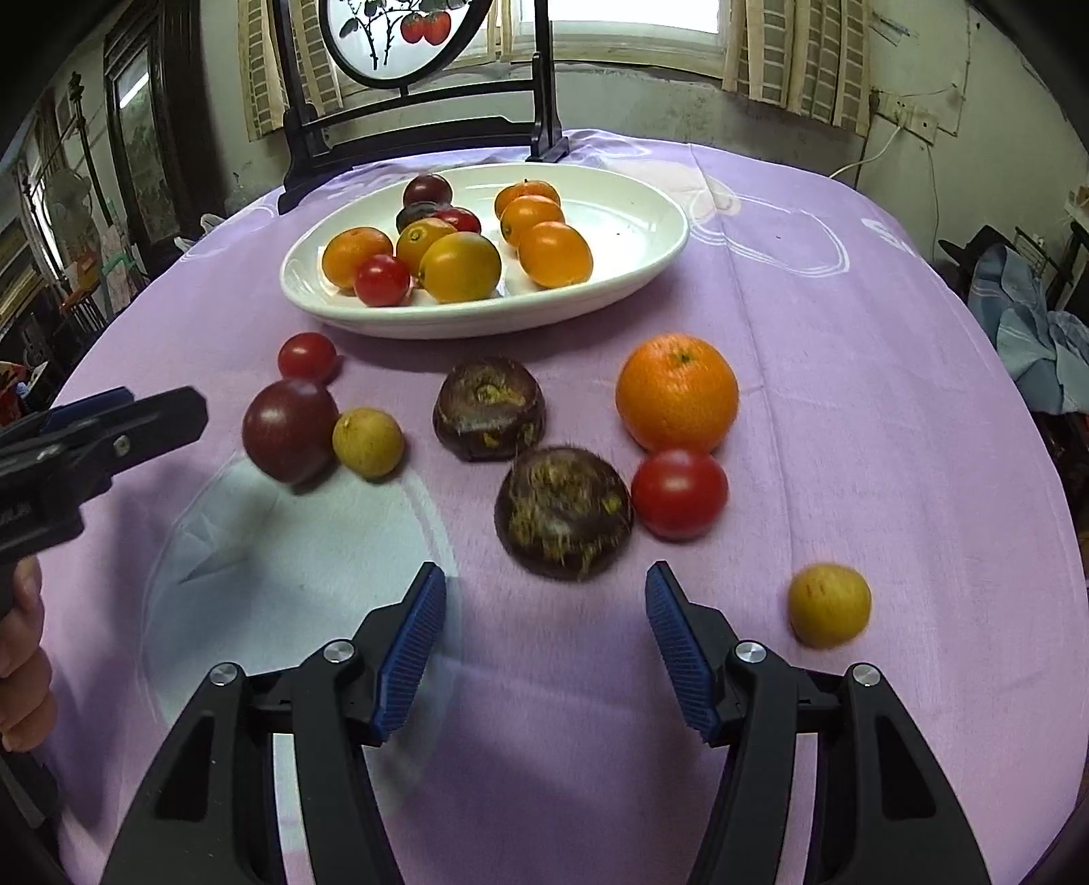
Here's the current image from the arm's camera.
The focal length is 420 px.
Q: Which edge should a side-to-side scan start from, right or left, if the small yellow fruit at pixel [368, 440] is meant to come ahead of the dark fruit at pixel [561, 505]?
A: left
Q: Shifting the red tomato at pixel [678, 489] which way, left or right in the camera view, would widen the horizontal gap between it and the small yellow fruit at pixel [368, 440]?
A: right
